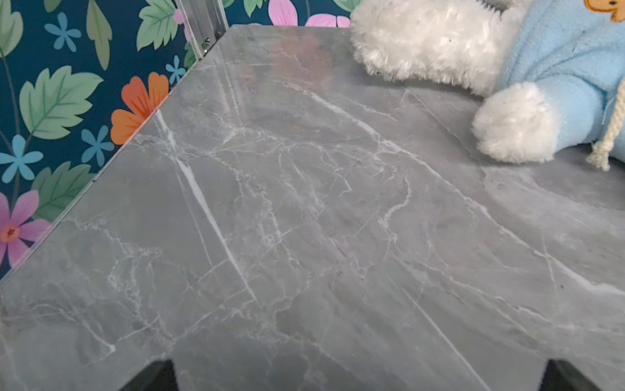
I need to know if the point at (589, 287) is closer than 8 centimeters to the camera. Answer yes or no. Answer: no
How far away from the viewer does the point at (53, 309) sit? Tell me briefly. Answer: About 23.6 centimeters.
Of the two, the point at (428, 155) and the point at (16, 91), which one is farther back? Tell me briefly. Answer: The point at (16, 91), I'd say.
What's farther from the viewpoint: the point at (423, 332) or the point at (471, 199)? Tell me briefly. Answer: The point at (471, 199) is farther.
